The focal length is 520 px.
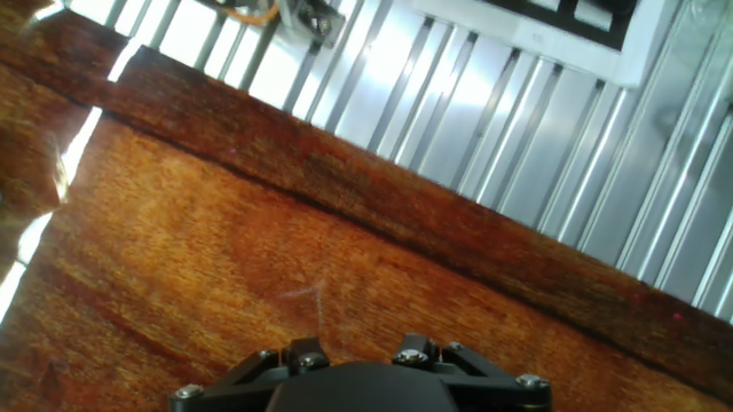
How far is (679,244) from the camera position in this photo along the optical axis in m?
0.466

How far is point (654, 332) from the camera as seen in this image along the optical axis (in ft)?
1.514

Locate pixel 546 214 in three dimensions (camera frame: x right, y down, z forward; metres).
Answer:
(0.156, 0.012, 0.458)

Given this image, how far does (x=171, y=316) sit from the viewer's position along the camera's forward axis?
1.431 feet

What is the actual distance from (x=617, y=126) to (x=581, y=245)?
11.1 cm

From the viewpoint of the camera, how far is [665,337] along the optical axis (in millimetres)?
462

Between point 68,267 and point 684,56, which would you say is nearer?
point 68,267

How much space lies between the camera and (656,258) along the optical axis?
464mm

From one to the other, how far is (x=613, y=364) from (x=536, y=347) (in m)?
0.071

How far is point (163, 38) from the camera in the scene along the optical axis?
437 mm

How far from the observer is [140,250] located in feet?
1.425

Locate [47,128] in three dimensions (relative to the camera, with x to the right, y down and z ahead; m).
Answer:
(-0.267, -0.060, 0.430)

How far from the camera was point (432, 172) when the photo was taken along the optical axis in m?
0.452

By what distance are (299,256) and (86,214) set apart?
0.587 feet

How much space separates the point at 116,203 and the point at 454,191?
285 mm

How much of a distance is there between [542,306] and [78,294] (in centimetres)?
39.4

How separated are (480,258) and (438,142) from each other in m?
0.108

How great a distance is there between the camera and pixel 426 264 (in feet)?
1.472

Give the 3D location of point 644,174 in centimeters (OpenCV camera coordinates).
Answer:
(24.4, -2.4, 46.4)
